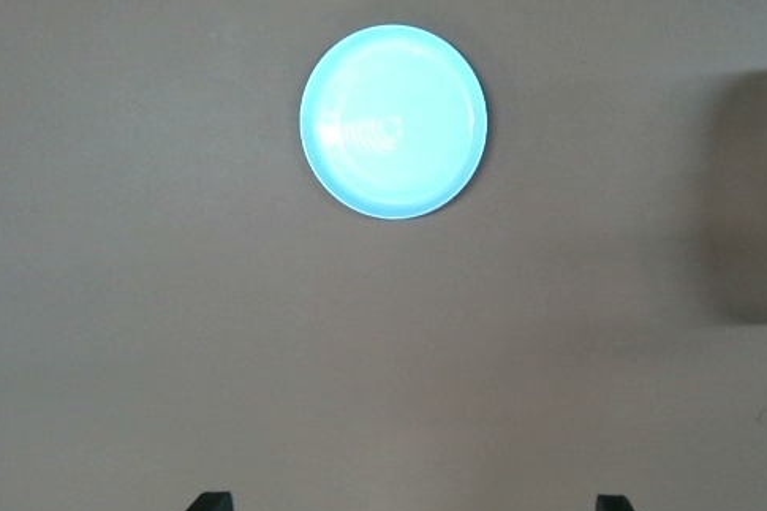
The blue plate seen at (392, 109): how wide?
0.184 meters
